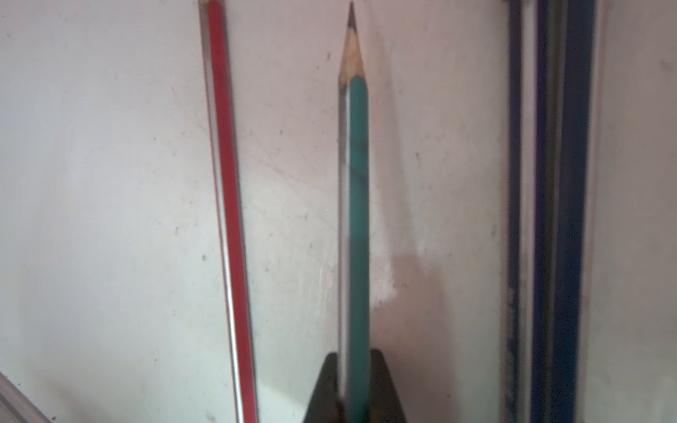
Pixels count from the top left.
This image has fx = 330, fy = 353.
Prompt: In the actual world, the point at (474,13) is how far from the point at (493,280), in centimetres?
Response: About 5.9 cm apart.

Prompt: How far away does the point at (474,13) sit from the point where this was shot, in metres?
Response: Close to 0.072 m.

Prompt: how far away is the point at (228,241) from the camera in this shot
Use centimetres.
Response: I'd say 11.8 cm.

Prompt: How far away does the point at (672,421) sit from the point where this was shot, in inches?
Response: The camera is 2.7 in from the point at (672,421).

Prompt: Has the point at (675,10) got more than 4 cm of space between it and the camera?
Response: Yes.

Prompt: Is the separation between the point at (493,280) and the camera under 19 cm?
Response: Yes.

